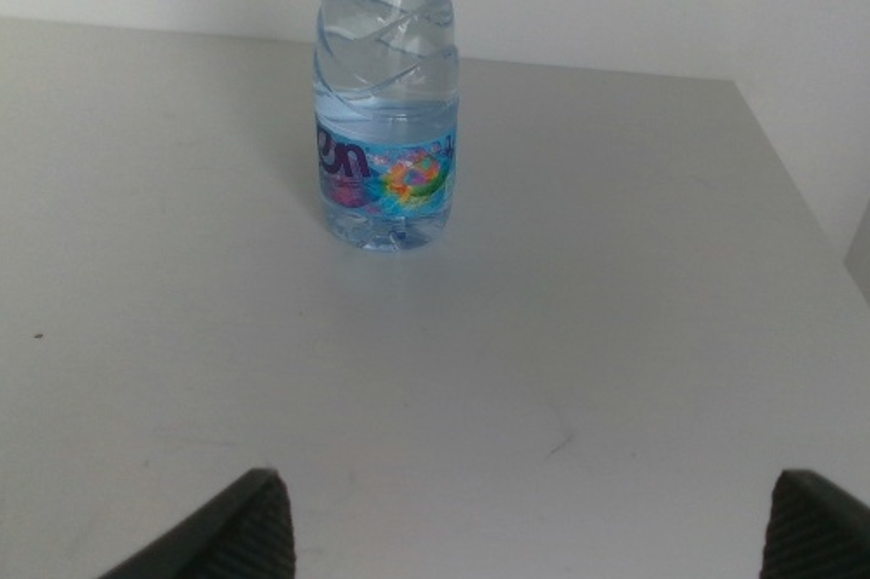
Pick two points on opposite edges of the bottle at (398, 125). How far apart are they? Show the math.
True span ≈ 6.1 cm
Edge pixels: (318, 125), (454, 125)
Span in pixels = 454 − 318 = 136 px
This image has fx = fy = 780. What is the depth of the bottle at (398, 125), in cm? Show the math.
Distance = focal length × true span ÷ span in pixels = 780 × 6.1 ÷ 136 = 35.0 cm
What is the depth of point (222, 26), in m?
0.574
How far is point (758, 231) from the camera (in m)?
0.434
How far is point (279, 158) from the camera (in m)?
0.446
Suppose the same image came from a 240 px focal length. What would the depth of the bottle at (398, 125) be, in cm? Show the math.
Distance = focal length × true span ÷ span in pixels = 240 × 6.1 ÷ 136 = 10.8 cm
